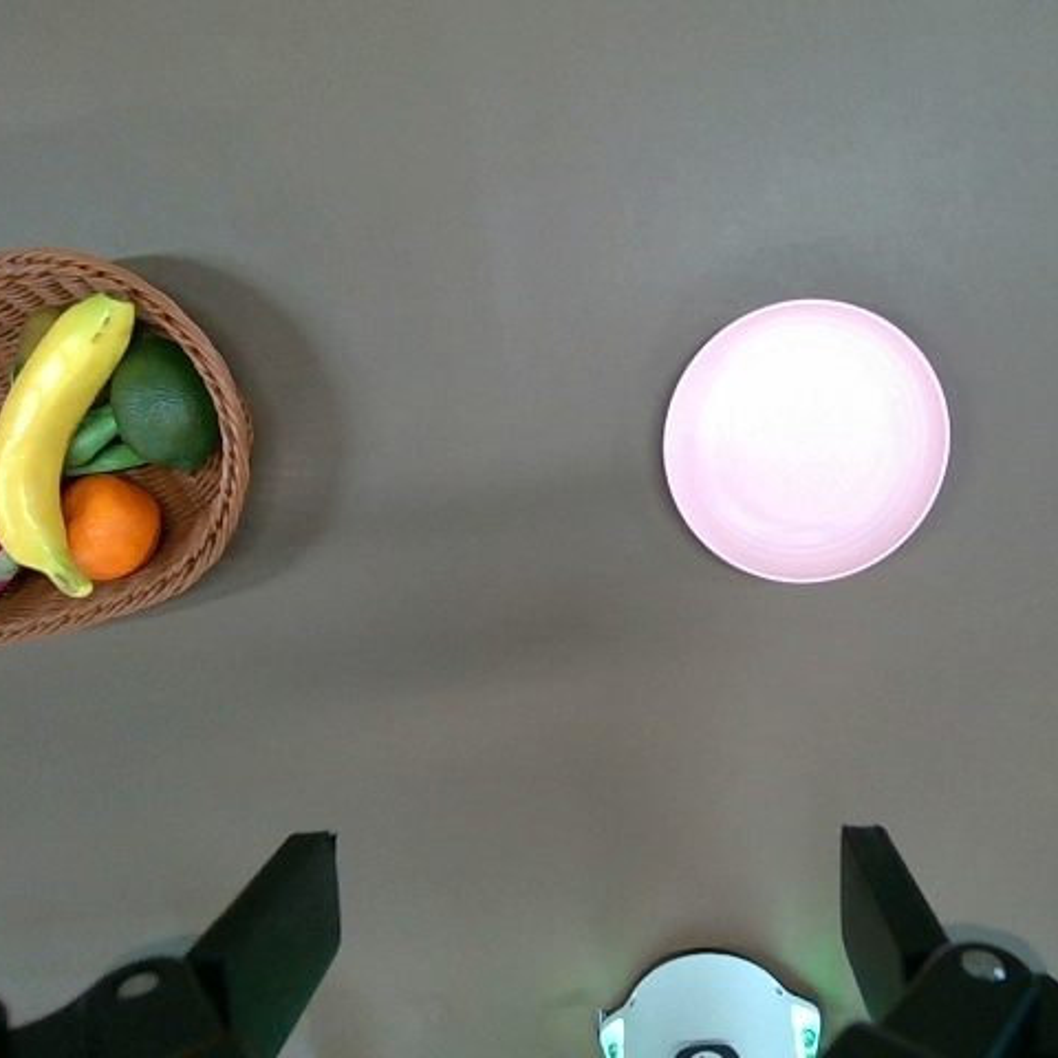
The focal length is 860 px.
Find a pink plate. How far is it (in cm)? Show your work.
Position in the image: (805, 419)
Opposite edges: (664, 440), (948, 440)
Size in the image = 948 - 664 = 284 px
True size ≈ 19.9 cm
Distance from the camera = focal length · true size / size in the image = 860 · 19.9 / 284 = 60.3 cm
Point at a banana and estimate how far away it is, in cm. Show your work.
Position in the image: (76, 358)
Opposite edges: (32, 567), (74, 304)
Size in the image = √((74 - 32)² + (567 - 304)²) = 266 px
True size ≈ 17.0 cm
Distance from the camera = focal length · true size / size in the image = 860 · 17.0 / 266 = 55.0 cm
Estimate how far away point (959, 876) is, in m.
0.694
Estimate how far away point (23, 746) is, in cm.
69.3
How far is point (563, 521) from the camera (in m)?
0.635
